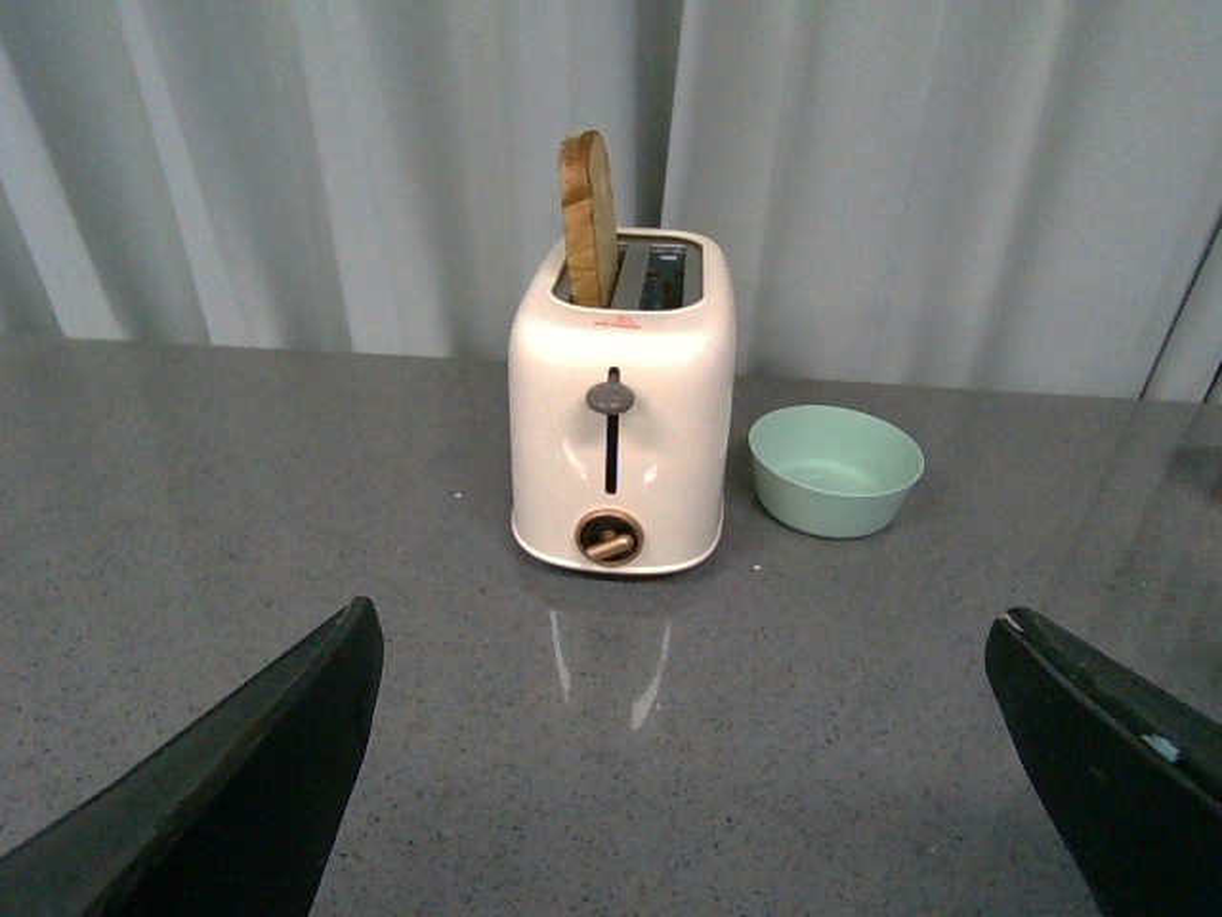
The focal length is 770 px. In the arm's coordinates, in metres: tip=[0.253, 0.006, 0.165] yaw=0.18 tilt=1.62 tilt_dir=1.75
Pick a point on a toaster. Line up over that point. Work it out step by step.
Toaster: pixel (619, 430)
Spot straight below the gripper: below the picture
Offset right in the picture ≈ 0.001 m
Offset up in the picture ≈ 0.281 m
Picture right, in the arm's axes = (cos(yaw), sin(yaw)) = (cos(0.18), sin(0.18)) = (0.984, 0.179)
Picture up, in the arm's axes = (-sin(yaw), cos(yaw)) = (-0.179, 0.984)
Move = offset right × picture right + offset up × picture up = 0.001 × (0.984, 0.179) + 0.281 × (-0.179, 0.984) = (-0.049, 0.277) m
New position = tip + move = (0.253, 0.006) + (-0.049, 0.277) = (0.204, 0.283) m
Distance to move = √((-0.049)² + 0.277²) = 0.281 m
Lined up to begin with (within 0.02 m)? 0.281 ≥ 0.02, so no
